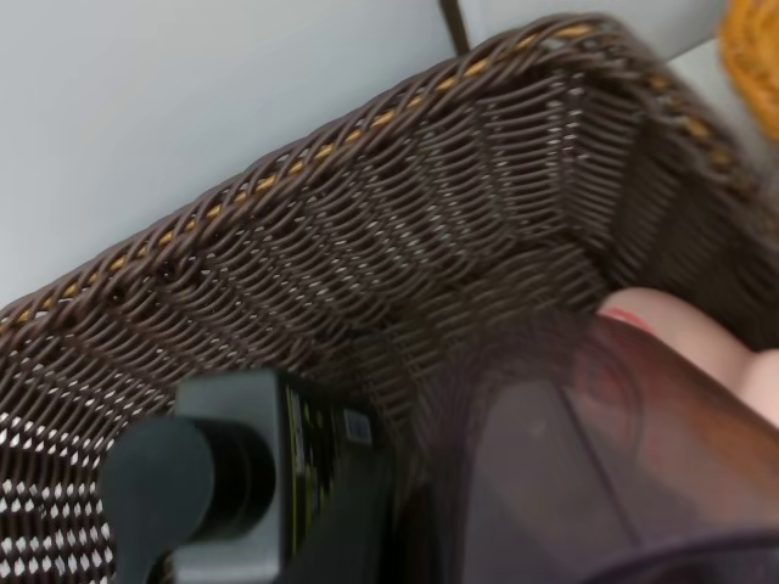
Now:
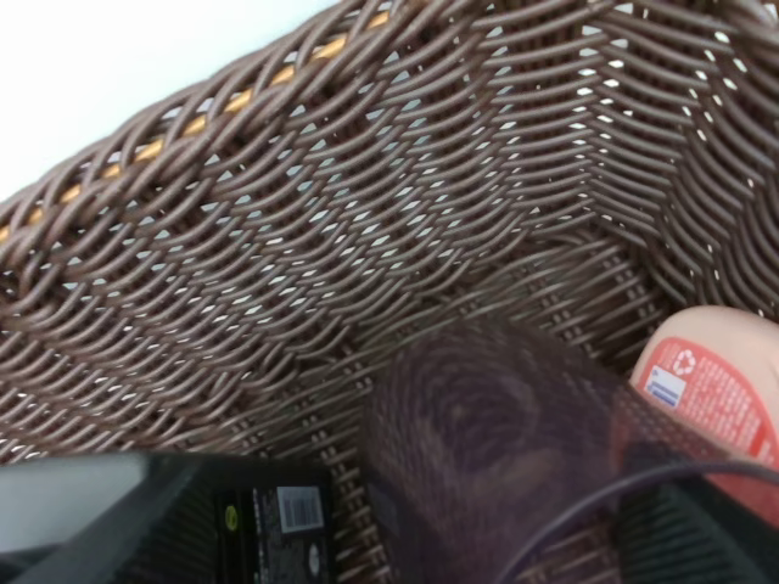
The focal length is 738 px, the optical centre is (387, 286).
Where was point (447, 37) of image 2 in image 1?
[459, 110]
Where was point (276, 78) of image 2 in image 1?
[349, 136]
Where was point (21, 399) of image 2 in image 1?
[158, 354]
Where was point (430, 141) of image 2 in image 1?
[448, 175]
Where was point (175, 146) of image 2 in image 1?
[283, 182]
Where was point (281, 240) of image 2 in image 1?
[345, 242]
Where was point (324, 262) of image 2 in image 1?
[373, 257]
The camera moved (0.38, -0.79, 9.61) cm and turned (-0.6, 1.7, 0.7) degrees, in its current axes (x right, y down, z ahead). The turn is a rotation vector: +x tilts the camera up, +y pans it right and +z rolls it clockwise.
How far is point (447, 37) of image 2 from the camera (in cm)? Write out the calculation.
Same point in image 1: (459, 110)
Lens distortion: small
Corrected for the turn = (459, 110) rotated by (0.6, -1.7, -0.7) degrees = (435, 102)
Shift in y = 102 − 37 = 65 px
Pixels from centre = 102 − 286 = -184 px
Depth = (focal length × move down − pixels from centre × move ahead) / shift = (738 × (-0.79) − (-184) × 9.61) / 65 = (-583.02 − (-1768.24)) / 65 = 1185.22 / 65 = 18.2 cm
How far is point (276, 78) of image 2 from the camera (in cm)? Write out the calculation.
Same point in image 1: (349, 136)
Lens distortion: small
Corrected for the turn = (349, 136) rotated by (0.6, -1.7, -0.7) degrees = (325, 128)
Shift in y = 128 − 78 = 50 px
Pixels from centre = 128 − 286 = -158 px
Depth = (focal length × move down − pixels from centre × move ahead) / shift = (738 × (-0.79) − (-158) × 9.61) / 50 = (-583.02 − (-1518.38)) / 50 = 935.36 / 50 = 18.7 cm
